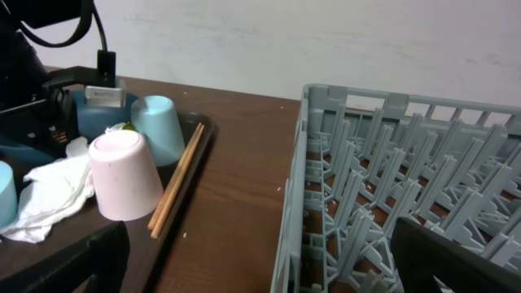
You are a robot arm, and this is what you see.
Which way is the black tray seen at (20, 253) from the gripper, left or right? Compared with the jaws, the black tray seen at (20, 253) is off to the left.
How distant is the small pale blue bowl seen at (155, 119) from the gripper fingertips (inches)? The distance separating the small pale blue bowl seen at (155, 119) from the fingertips is 11.5 inches.
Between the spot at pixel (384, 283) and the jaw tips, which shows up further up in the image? In the image, the jaw tips appear further up.
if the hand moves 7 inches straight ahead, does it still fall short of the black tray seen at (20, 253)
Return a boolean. false
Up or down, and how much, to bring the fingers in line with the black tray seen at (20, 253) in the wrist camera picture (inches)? The vertical component of the black tray seen at (20, 253)'s offset from the gripper axis, in the wrist image, is 5.2 inches down.
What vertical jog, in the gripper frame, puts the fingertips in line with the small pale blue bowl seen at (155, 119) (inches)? For the arm to point straight at the small pale blue bowl seen at (155, 119), its up/down shift in gripper coordinates is 1.6 inches down.
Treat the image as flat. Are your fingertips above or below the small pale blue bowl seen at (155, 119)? In the image, the fingertips are below the small pale blue bowl seen at (155, 119).
